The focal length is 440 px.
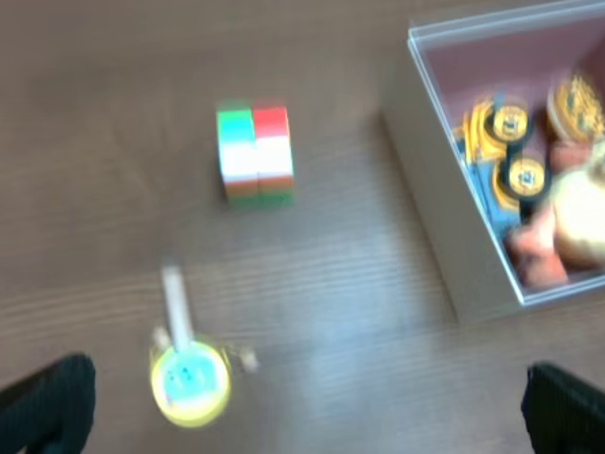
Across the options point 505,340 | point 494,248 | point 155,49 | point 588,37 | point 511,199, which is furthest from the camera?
point 155,49

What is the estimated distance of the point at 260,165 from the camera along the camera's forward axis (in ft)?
1.000

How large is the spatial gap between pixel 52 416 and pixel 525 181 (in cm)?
29.4

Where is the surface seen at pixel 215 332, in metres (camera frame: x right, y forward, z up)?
(-0.061, 0.315, -0.075)

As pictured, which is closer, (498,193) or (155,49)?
(498,193)

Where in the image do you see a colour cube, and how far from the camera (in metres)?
(253, 154), 0.307 metres

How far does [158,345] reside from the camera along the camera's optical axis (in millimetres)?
310

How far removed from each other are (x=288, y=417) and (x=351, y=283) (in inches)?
4.05

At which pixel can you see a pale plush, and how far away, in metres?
(602, 211), 0.295 metres

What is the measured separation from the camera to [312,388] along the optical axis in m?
0.305

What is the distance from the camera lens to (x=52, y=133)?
1.195 feet

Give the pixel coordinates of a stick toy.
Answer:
[191,375]

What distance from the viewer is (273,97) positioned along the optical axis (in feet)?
1.252

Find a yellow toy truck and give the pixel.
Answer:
(503, 144)

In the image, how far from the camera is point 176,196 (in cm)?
34.9

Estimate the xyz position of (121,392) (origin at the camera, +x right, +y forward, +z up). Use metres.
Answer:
(-0.122, 0.301, -0.112)

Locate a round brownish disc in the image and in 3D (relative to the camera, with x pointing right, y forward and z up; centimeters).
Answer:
[578, 105], at (22.5, 35.0, 9.9)

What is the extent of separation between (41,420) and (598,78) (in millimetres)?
450

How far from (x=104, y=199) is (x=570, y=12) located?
1.239ft

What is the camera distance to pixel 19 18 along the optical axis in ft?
1.316

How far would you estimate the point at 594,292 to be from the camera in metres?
0.333

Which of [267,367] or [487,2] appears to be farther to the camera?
[487,2]
